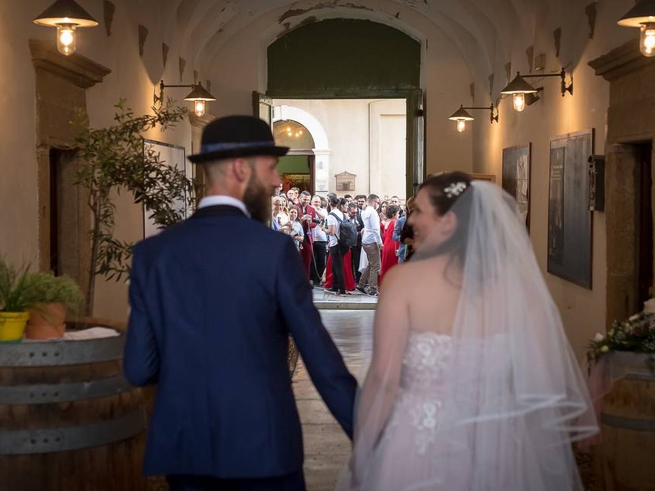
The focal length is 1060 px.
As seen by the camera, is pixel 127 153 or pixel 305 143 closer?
pixel 127 153

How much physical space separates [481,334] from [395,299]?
25cm

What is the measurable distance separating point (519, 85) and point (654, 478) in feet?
18.9

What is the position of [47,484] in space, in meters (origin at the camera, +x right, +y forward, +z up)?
(-0.85, 3.24, -0.73)

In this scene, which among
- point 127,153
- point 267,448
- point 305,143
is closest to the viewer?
point 267,448

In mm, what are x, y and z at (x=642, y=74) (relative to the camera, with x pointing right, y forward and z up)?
(2000, 6752, 1086)

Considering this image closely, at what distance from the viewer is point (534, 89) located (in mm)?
9363

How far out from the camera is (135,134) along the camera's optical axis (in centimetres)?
934

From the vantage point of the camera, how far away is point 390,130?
1135 inches

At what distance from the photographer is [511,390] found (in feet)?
9.21

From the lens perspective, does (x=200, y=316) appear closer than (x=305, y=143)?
Yes

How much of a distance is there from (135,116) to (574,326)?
433 cm

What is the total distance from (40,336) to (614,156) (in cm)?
505

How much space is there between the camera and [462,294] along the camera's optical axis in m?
2.79

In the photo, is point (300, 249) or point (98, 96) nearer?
point (98, 96)

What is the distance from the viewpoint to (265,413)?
8.43ft

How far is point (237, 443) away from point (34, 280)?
148 centimetres

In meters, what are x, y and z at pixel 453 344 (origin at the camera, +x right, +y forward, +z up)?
(0.33, 2.76, -0.26)

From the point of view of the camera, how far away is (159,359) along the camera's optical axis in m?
2.71

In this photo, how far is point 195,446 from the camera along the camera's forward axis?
8.51ft

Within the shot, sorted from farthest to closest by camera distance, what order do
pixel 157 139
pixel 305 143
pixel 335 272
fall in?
pixel 305 143 → pixel 335 272 → pixel 157 139

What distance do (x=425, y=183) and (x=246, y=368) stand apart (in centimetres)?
77

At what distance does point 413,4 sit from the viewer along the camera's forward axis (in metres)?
13.8
